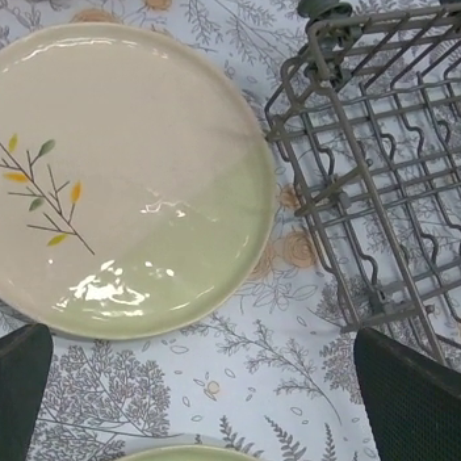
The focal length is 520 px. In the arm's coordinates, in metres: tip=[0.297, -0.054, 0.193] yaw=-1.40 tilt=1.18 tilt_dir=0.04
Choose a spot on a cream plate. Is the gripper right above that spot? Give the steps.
Cream plate: at (104, 179)
Where the gripper would land: (113, 382)
Offset right in the picture ≈ -0.015 m
Offset up in the picture ≈ 0.124 m
Picture right, in the arm's axes = (cos(yaw), sin(yaw)) = (cos(-1.40), sin(-1.40)) = (0.170, -0.985)
Picture up, in the arm's axes = (-sin(yaw), cos(yaw)) = (0.985, 0.170)
Move = offset right × picture right + offset up × picture up = -0.015 × (0.170, -0.985) + 0.124 × (0.985, 0.170) = (0.120, 0.036) m
Goal = tip + move = (0.297, -0.054) + (0.120, 0.036) = (0.417, -0.018) m
Length of the move = √(0.120² + 0.036²) = 0.125 m
Lined up (within 0.02 m)? 0.125 ≥ 0.02, so no
